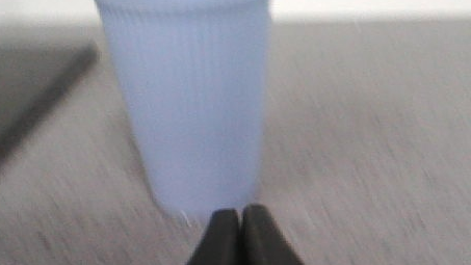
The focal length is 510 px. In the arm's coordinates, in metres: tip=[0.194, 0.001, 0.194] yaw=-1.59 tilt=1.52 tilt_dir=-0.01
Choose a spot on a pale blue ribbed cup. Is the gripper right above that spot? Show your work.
Pale blue ribbed cup: pixel (186, 22)
Going straight down, the gripper lands: below the picture
Offset right in the picture ≈ -0.019 m
Offset up in the picture ≈ 0.101 m
Picture right, in the arm's axes = (cos(yaw), sin(yaw)) = (cos(-1.59), sin(-1.59)) = (-0.019, -1.000)
Picture up, in the arm's axes = (-sin(yaw), cos(yaw)) = (1.000, -0.019)
Move = offset right * picture right + offset up * picture up = -0.019 * (-0.019, -1.000) + 0.101 * (1.000, -0.019) = (0.101, 0.017) m
New position = tip + move = (0.194, 0.001) + (0.101, 0.017) = (0.295, 0.018) m
Length of the move = sqrt(0.101^2 + 0.017^2) = 0.102 m
Lined up (within 0.02 m)? 0.102 >= 0.02, so no
